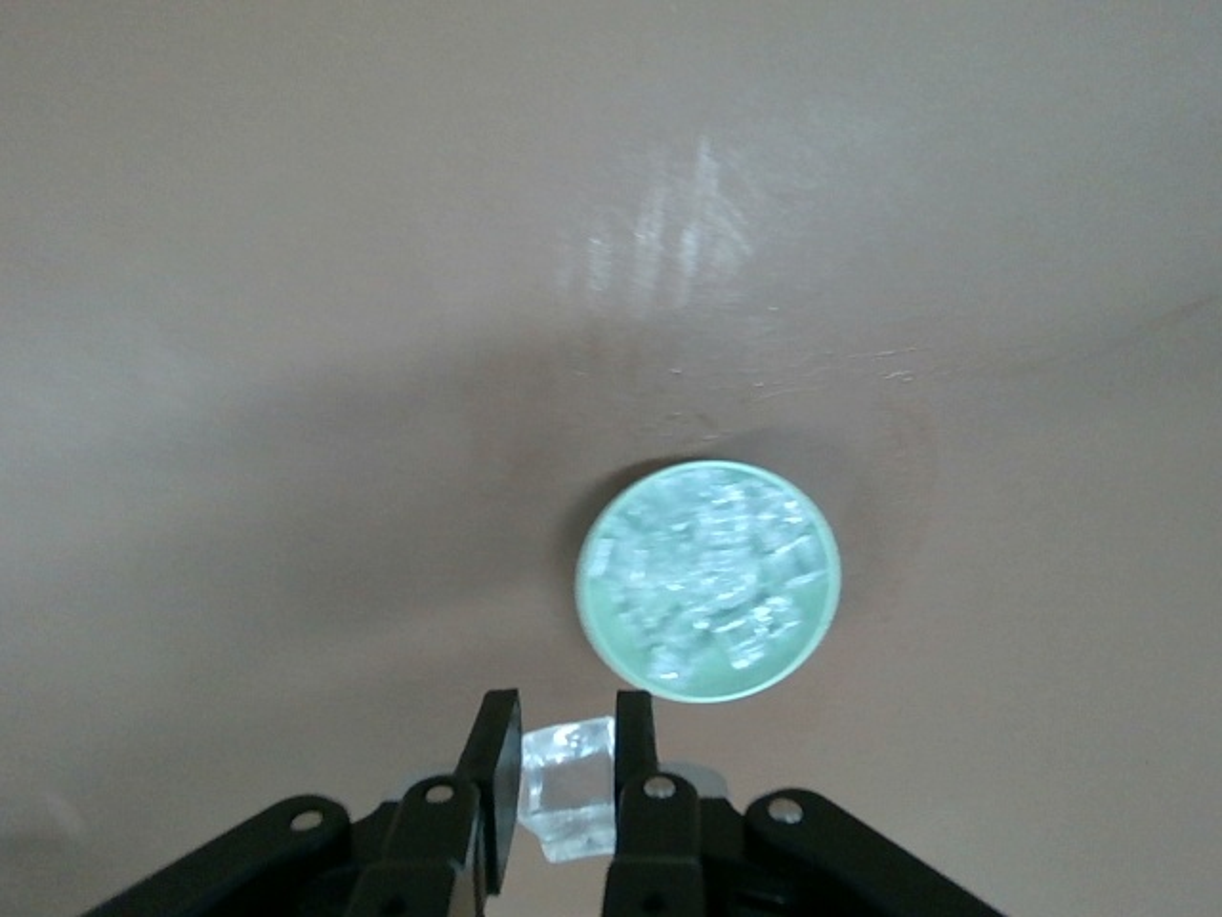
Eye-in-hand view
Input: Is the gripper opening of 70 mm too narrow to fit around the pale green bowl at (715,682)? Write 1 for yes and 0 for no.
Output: 1
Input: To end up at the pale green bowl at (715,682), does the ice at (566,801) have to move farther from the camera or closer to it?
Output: Farther
